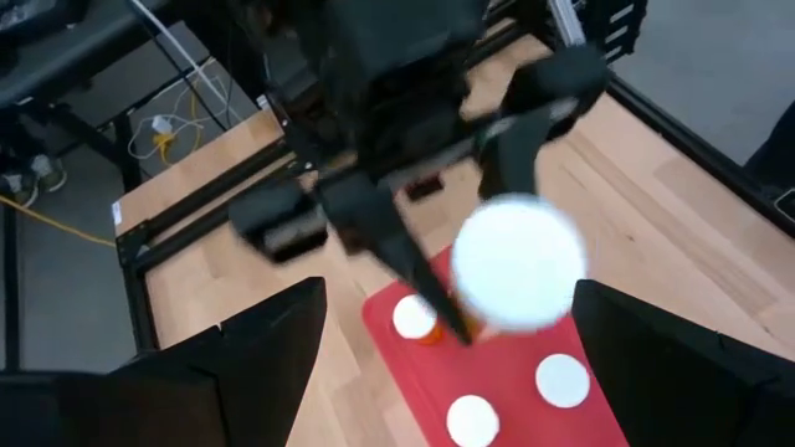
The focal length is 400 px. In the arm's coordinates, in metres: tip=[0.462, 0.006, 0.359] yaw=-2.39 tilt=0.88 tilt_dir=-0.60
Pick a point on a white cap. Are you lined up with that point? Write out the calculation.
White cap: at (517, 262)
Where the gripper would land if it went straight down: (501, 408)
Offset right in the image ≈ 0.024 m
Offset up in the image ≈ 0.020 m
Image right, in the arm's axes = (cos(yaw), sin(yaw)) = (cos(-2.39), sin(-2.39)) = (-0.731, -0.683)
Image up, in the arm's axes = (-sin(yaw), cos(yaw)) = (0.683, -0.731)
Move = offset right · image right + offset up · image up = 0.024 · (-0.731, -0.683) + 0.020 · (0.683, -0.731) = (-0.004, -0.031) m
Target = tip + move = (0.462, 0.006) + (-0.004, -0.031) = (0.458, -0.025) m
Distance to move = √((-0.004)² + (-0.031)²) = 0.031 m
Lined up (within 0.02 m)? 0.031 ≥ 0.02, so no
